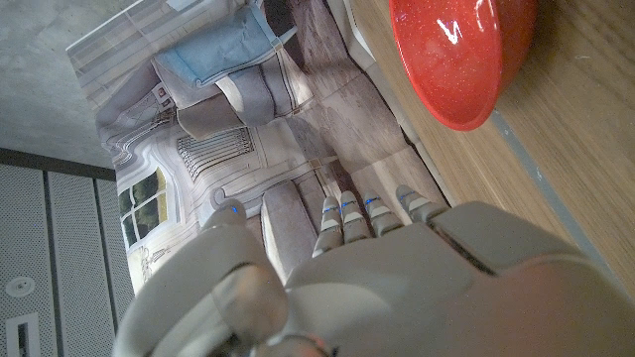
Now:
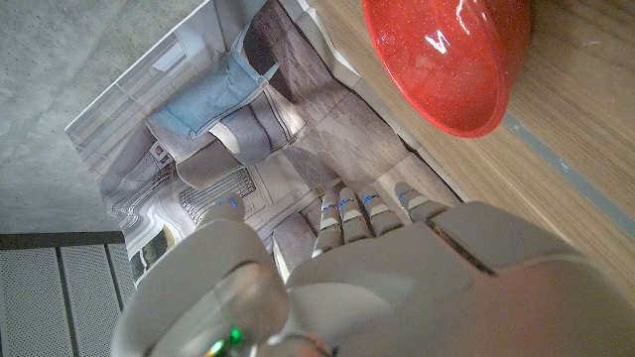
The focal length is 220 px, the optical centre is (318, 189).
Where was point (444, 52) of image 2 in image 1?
[456, 44]
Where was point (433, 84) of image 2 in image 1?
[439, 75]
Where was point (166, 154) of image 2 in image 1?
[168, 97]
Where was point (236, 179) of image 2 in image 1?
[235, 137]
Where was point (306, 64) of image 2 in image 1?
[323, 36]
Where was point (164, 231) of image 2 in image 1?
[156, 174]
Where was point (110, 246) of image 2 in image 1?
[99, 181]
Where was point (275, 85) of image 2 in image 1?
[289, 50]
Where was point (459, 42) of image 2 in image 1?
[472, 37]
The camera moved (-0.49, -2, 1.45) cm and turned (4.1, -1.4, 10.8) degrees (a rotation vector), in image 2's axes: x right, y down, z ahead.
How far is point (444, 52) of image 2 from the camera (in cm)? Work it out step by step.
Same point in image 1: (456, 44)
Lens distortion: small, but non-square pixels can throw off triangulation
Depth ≈ 21.3 cm
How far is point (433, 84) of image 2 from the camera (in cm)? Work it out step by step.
Same point in image 1: (439, 75)
Lens distortion: small, but non-square pixels can throw off triangulation
Depth ≈ 23.3 cm
